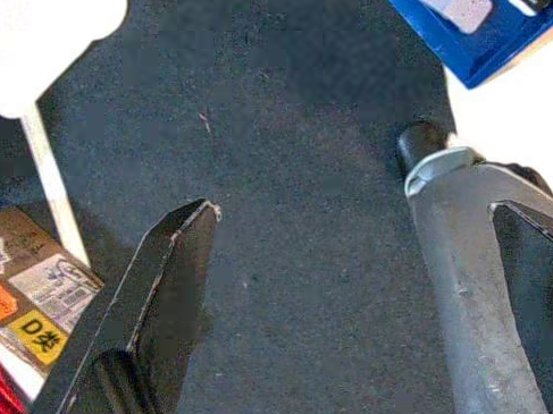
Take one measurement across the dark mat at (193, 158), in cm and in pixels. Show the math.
Actual span: about 52.2 cm
Edges: (57, 160), (392, 156)
Apparent span = sqrt((392 - 57)^2 + (160 - 156)^2) = 335 px
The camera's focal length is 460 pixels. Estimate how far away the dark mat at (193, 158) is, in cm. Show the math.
Depth = focal length * actual span / apparent span = 460 * 52.2 / 335 = 71.7 cm
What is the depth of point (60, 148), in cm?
72.2
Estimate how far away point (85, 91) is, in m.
0.696
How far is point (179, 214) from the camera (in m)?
0.094
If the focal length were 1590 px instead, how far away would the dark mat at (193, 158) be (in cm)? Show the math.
Depth = focal length * actual span / apparent span = 1590 * 52.2 / 335 = 247.8 cm
